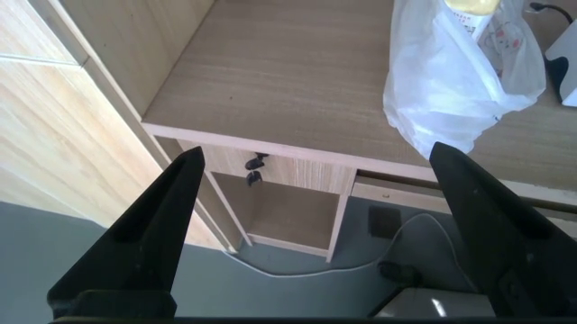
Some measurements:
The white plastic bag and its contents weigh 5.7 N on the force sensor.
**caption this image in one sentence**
A gripper camera looks down at a wooden desk with a white plastic bag on top and a cable running across the grey floor below.

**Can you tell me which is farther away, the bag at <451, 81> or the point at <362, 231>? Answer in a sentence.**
Between the point at <362, 231> and the bag at <451, 81>, the one that lies farther from the camera is the point at <362, 231>.

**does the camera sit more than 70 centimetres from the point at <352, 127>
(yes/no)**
No

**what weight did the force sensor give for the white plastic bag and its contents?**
It read 5.7 N.

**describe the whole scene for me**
Two dark gripper fingers frame a light wood desk seen from above, with a white plastic bag holding some items on the right of its top. Below the desktop there's an open compartment with a small dark object hanging at its top. A pale cable runs along the grey floor, and there are light wood panels on the left.

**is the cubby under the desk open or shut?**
It's open at the front.

